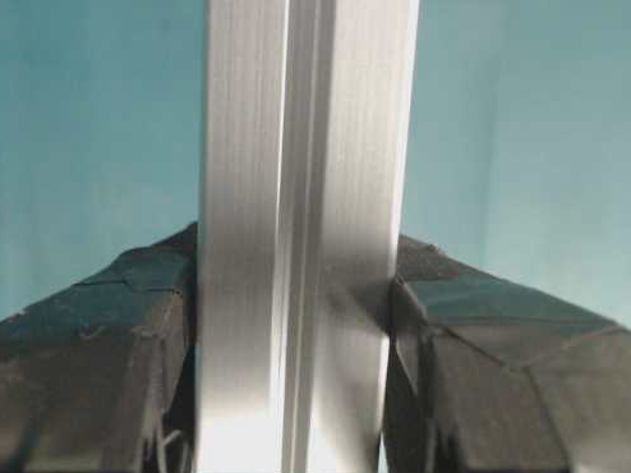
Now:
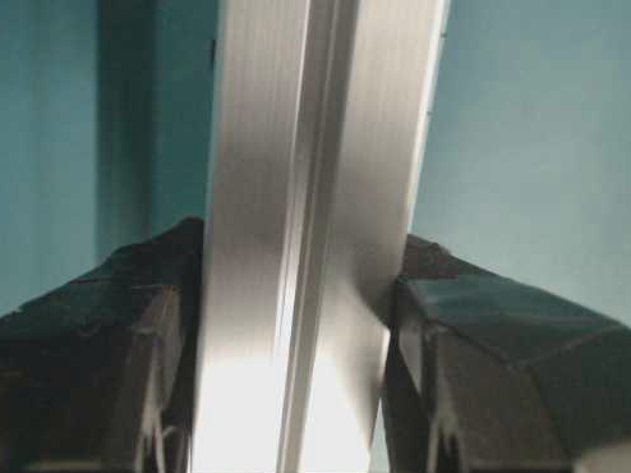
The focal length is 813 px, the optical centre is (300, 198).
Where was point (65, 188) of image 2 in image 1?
[108, 109]
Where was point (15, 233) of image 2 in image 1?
[86, 132]
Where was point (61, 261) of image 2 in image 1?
[107, 144]
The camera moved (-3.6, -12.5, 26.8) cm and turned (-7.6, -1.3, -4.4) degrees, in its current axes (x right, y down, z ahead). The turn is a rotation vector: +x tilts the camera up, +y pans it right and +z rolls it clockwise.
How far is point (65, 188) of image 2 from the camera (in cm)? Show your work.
In image 1: (108, 109)
Lens distortion: small
Corrected for the turn = (108, 109) rotated by (7.6, 1.3, 4.4) degrees = (135, -16)
Shift in y = -16 - 188 = -204 px
Pixels from centre = -16 - 198 = -214 px
Depth = (focal length * move down - pixels from centre * move ahead) / shift = (813 * (-12.5) - (-214) * 26.8) / (-204) = (-10162.5 - (-5735.2)) / (-204) = -4427.3 / (-204) = 21.7 cm
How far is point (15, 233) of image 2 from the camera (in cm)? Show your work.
In image 1: (86, 132)
Lens distortion: small
Corrected for the turn = (86, 132) rotated by (7.6, 1.3, 4.4) degrees = (111, 6)
Shift in y = 6 - 233 = -227 px
Pixels from centre = 6 - 198 = -192 px
Depth = (focal length * move down - pixels from centre * move ahead) / shift = (813 * (-12.5) - (-192) * 26.8) / (-227) = (-10162.5 - (-5145.6)) / (-227) = -5016.9 / (-227) = 22.1 cm
